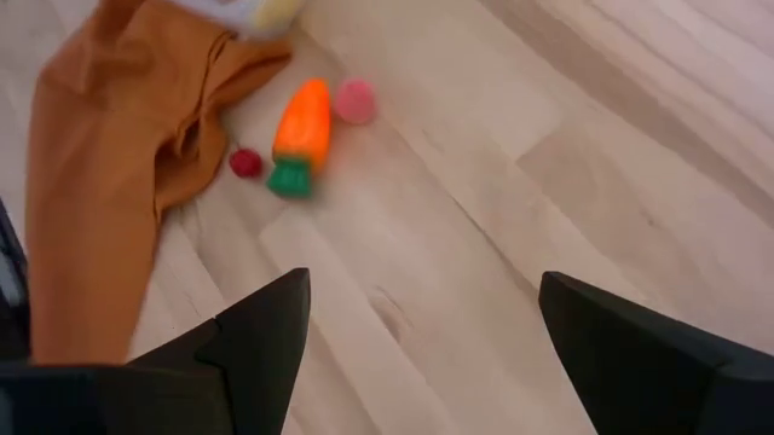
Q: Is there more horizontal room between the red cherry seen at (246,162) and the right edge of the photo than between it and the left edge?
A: Yes
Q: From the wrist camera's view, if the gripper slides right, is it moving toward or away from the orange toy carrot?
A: Away from
